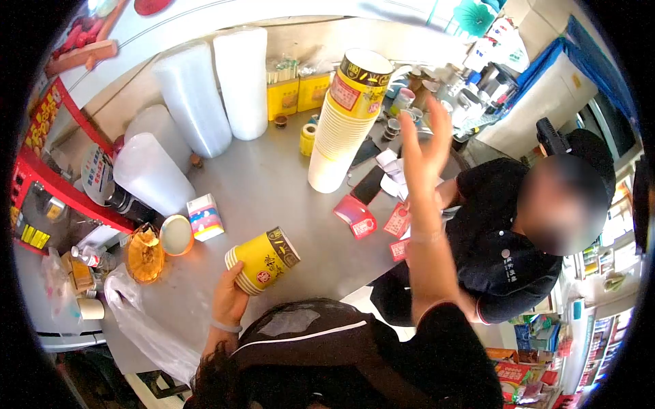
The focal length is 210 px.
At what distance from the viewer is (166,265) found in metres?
0.549

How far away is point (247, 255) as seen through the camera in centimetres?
38.4

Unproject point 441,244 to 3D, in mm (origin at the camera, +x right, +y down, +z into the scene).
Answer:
(178, 61, 298)

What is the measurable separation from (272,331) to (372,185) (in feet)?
1.881

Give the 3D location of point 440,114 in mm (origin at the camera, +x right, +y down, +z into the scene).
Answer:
(156, -131, 245)

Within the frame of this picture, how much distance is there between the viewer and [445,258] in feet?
0.985

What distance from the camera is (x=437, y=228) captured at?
29.4cm

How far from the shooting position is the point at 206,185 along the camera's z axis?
774 millimetres

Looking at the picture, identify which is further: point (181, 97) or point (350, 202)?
point (350, 202)

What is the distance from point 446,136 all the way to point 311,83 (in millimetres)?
599

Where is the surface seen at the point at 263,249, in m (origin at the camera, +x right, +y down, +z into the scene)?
(-0.128, 0.083, 0.385)

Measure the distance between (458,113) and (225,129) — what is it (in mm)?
1089

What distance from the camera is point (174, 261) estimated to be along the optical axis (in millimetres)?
558

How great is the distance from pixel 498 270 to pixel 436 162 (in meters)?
0.376

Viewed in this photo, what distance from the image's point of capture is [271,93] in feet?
2.061

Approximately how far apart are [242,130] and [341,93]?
0.487 m

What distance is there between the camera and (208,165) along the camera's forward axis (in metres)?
0.737

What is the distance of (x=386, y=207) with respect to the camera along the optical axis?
2.281 ft

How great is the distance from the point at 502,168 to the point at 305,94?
72.9 cm
